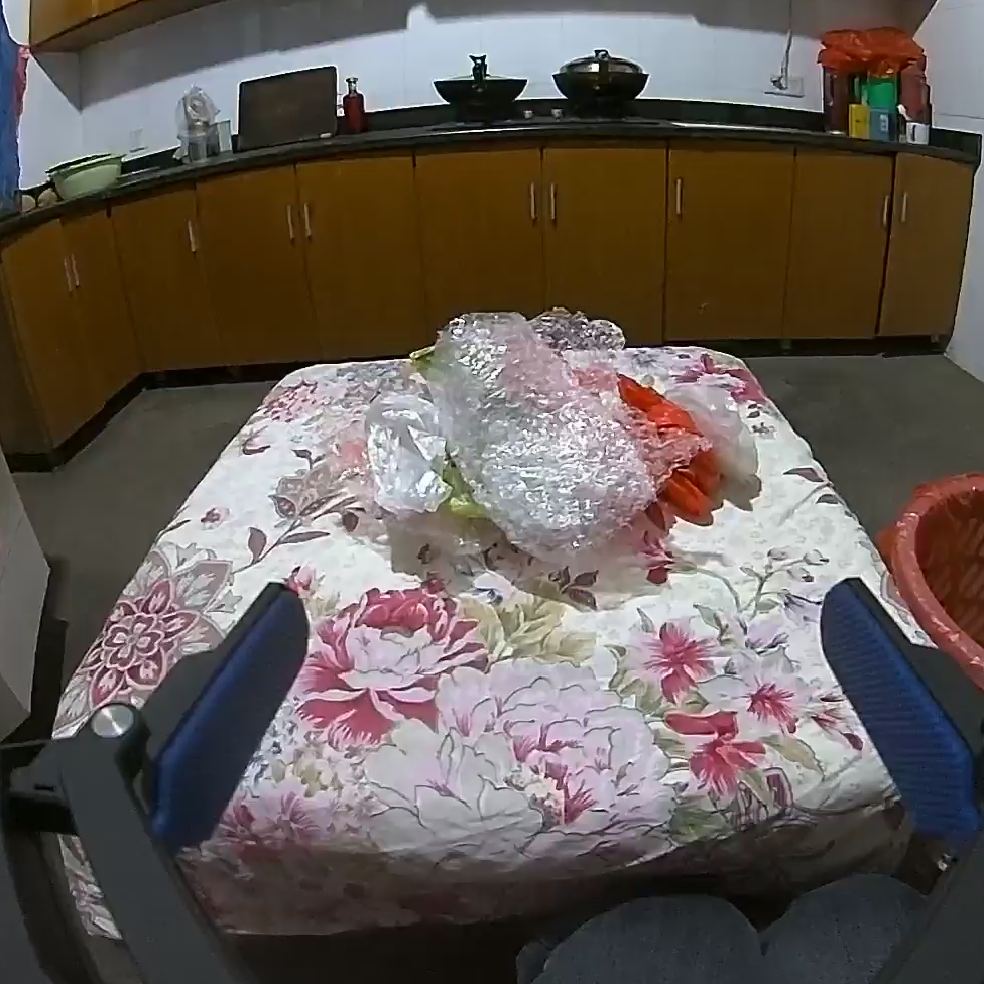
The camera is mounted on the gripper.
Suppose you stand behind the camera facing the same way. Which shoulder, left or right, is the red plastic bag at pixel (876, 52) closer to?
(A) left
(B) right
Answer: B
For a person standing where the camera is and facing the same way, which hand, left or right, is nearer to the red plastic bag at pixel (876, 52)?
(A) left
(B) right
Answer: B
